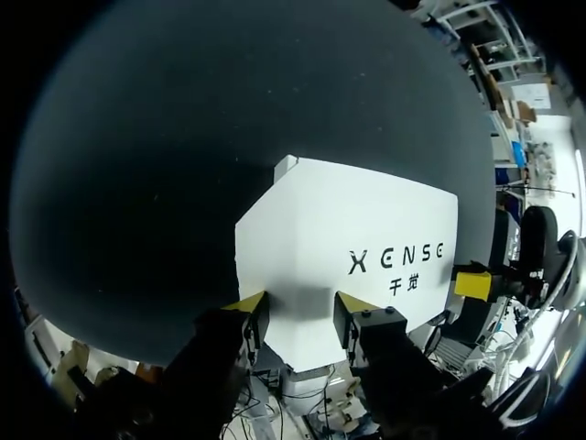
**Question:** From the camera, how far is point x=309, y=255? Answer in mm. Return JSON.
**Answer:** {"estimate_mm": 110}

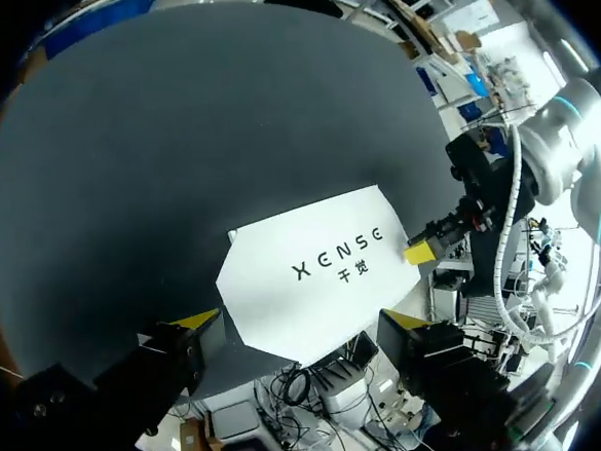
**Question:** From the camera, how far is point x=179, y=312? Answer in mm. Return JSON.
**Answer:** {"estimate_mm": 199}

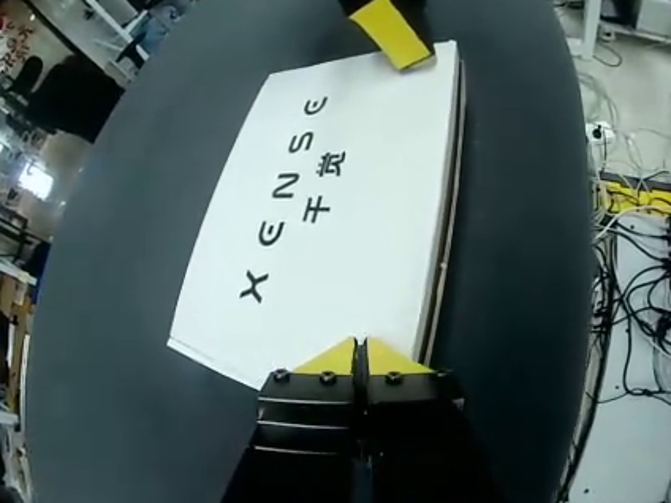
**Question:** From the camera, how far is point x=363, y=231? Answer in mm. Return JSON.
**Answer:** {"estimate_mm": 138}

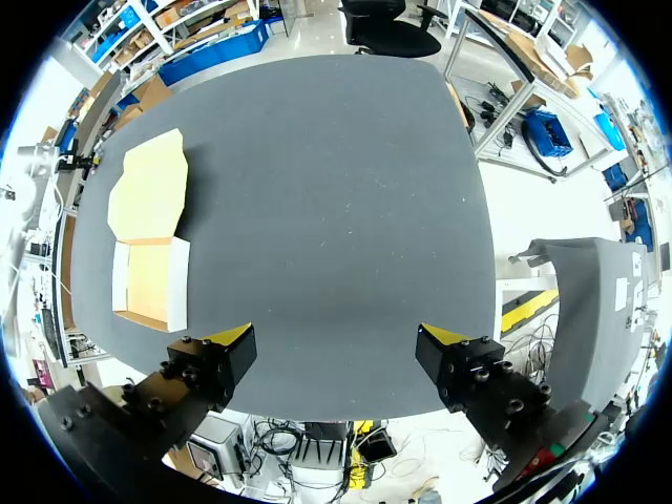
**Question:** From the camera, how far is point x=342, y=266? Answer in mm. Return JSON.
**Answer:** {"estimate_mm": 278}

